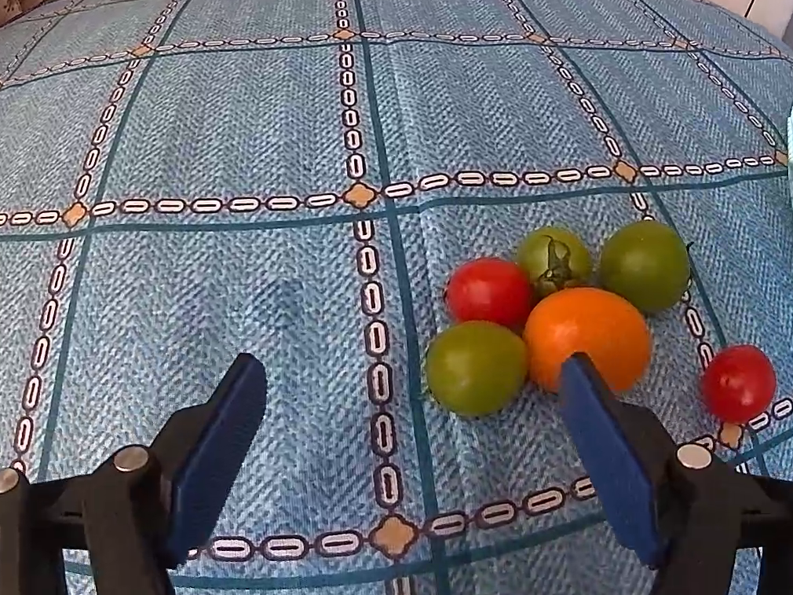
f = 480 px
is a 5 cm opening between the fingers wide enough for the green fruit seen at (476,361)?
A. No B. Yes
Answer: B
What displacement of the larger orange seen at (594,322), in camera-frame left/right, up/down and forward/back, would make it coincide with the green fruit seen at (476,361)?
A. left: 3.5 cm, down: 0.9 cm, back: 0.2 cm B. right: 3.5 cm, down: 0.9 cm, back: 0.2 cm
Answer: A
